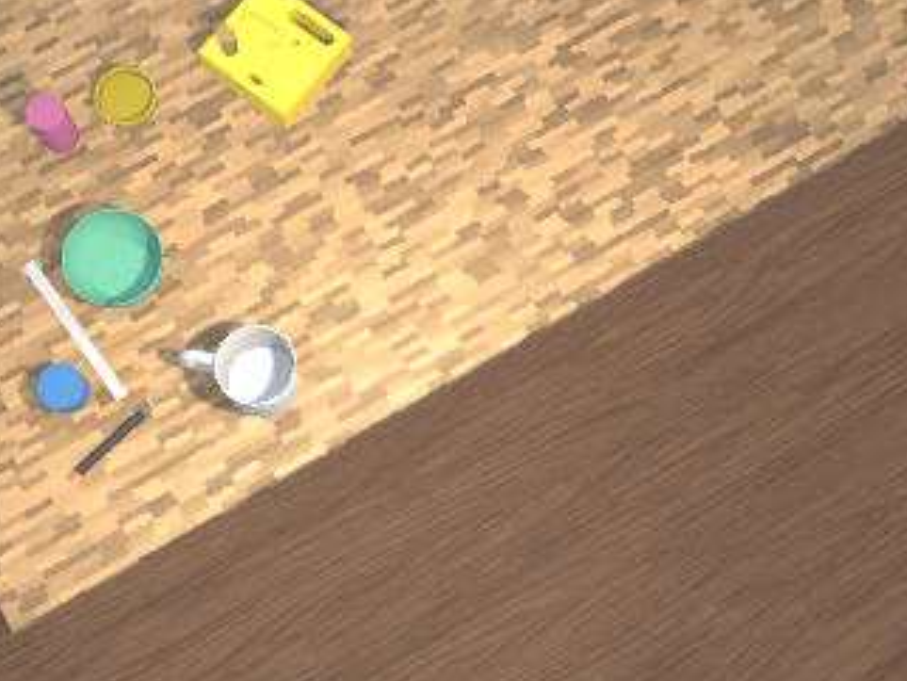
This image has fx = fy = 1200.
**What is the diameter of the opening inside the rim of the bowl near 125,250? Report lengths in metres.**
0.092

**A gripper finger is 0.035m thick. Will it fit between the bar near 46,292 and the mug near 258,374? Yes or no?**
yes

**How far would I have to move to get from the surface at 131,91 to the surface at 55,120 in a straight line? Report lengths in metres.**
0.100

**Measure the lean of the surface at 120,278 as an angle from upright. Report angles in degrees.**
90

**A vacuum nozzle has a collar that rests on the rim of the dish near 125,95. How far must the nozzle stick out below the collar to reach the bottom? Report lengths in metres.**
0.011

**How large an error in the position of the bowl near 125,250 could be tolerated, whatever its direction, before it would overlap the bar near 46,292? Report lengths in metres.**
0.026

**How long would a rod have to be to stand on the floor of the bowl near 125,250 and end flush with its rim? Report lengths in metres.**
0.043

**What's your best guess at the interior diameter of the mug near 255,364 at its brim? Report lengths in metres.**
0.069

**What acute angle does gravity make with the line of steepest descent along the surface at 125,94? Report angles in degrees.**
89

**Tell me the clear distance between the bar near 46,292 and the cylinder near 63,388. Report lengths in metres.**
0.011

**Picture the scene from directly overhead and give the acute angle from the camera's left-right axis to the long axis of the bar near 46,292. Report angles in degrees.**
53

